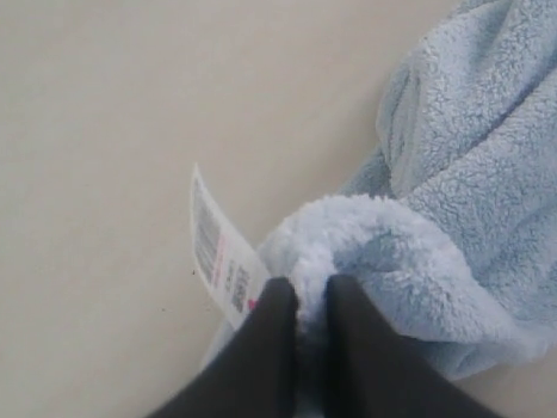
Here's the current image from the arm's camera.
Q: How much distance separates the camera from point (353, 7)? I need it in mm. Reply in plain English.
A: The depth is 331mm.
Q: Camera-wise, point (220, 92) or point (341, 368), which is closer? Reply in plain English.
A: Point (341, 368) is nearer the lens.
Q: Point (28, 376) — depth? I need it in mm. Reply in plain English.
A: It's 322mm away.
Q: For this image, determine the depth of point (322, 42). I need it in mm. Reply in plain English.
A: It's 330mm away.
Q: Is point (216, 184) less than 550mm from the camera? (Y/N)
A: Y
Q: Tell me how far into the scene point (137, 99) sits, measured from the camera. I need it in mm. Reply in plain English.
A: Approximately 342mm.
